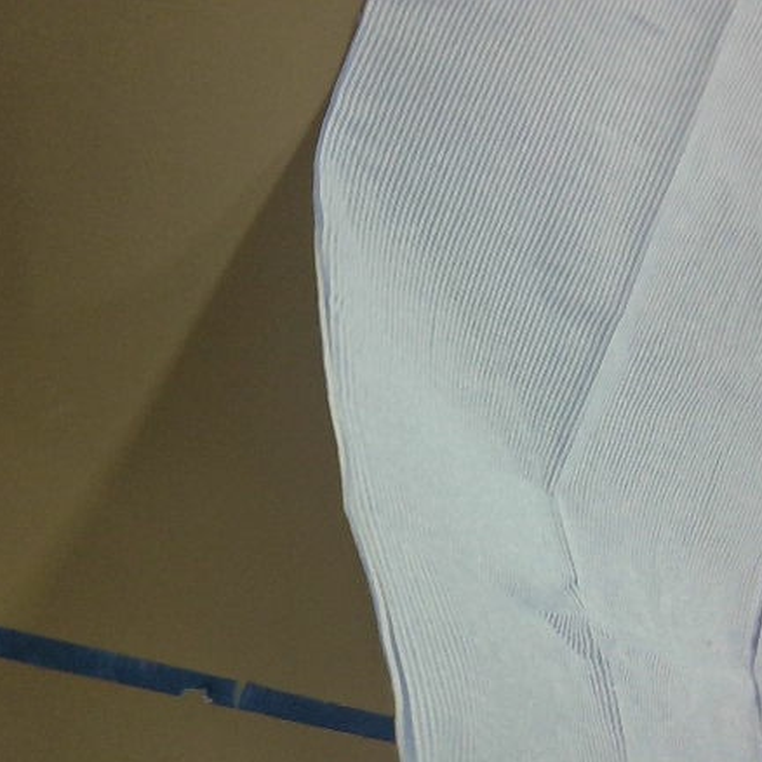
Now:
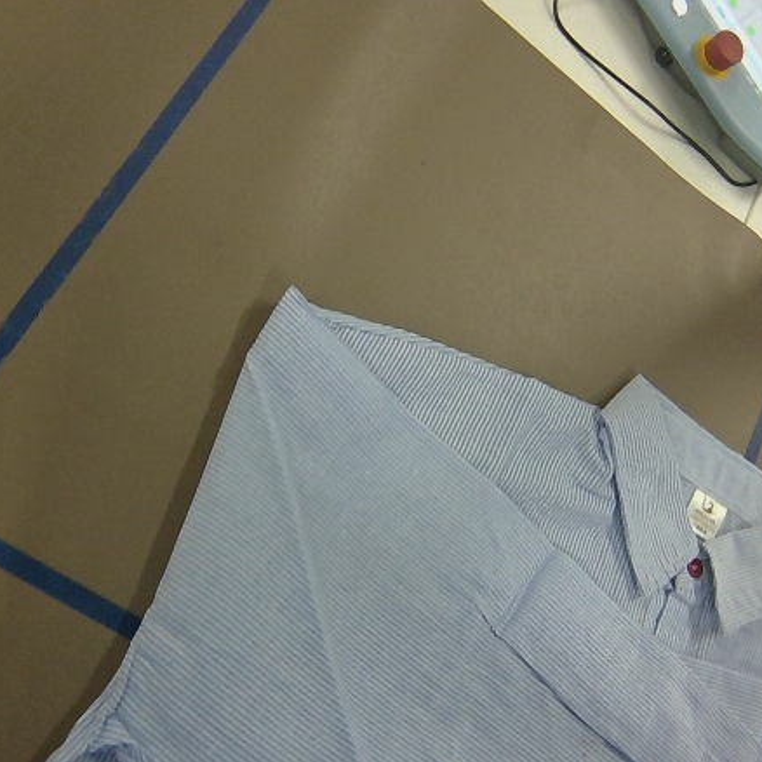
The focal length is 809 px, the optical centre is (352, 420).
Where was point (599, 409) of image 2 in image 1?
out of view
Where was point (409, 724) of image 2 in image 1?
out of view
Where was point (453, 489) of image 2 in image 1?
out of view
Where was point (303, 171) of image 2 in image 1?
out of view
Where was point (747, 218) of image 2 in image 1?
out of view
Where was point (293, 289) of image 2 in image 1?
out of view
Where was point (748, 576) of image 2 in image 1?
out of view
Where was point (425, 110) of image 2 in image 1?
out of view
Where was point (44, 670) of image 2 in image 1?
out of view
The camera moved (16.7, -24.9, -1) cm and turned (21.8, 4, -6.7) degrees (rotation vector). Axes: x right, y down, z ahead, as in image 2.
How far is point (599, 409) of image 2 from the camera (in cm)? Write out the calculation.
Match in image 1: out of view, so can't triangulate
Depth by eye ≈ 47.0 cm
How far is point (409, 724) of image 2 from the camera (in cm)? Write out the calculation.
Match in image 1: out of view, so can't triangulate
Depth by eye ≈ 39.5 cm
